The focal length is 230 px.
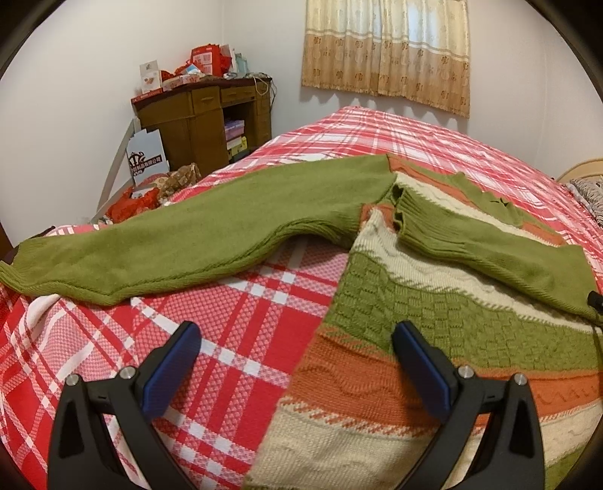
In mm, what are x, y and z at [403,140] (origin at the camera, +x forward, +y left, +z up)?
(428, -247, 262)

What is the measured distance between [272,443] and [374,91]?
211.2cm

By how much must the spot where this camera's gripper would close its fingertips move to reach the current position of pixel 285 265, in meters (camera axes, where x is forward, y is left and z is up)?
(0.004, 0.005, 0.029)

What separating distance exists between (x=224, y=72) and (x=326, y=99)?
951 mm

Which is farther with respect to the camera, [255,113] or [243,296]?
[255,113]

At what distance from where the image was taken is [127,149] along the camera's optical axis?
1144 millimetres

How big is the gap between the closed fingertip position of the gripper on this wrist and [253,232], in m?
0.06

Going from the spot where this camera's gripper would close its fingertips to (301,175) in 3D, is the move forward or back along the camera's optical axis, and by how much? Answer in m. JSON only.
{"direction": "forward", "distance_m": 0.073}

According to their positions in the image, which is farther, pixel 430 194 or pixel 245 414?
pixel 430 194

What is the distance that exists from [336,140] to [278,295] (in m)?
0.34

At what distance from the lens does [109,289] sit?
4.66 inches

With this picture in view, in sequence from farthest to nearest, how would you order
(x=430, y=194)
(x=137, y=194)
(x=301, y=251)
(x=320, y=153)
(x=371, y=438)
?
(x=137, y=194), (x=320, y=153), (x=430, y=194), (x=301, y=251), (x=371, y=438)

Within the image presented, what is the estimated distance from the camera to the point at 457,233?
0.495 feet

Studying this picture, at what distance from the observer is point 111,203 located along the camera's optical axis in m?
1.16

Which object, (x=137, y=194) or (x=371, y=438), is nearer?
(x=371, y=438)

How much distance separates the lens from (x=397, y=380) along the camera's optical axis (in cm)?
8.2

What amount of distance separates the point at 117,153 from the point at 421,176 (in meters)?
1.69

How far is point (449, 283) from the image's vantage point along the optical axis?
0.391ft

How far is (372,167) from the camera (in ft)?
0.72

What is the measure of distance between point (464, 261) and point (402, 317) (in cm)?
6.9

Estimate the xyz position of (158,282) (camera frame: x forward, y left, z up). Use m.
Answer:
(0.120, 0.081, -0.016)

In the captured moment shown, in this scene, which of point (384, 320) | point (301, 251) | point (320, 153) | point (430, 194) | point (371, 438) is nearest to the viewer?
point (371, 438)

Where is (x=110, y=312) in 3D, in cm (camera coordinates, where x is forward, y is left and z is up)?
(11.2, 12.0, -3.7)

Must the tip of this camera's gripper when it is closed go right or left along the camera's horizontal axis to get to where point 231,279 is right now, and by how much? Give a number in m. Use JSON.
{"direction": "left", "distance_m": 0.035}

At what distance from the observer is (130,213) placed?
107.3 cm

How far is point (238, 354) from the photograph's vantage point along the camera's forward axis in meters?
0.10

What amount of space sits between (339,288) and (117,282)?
0.14m
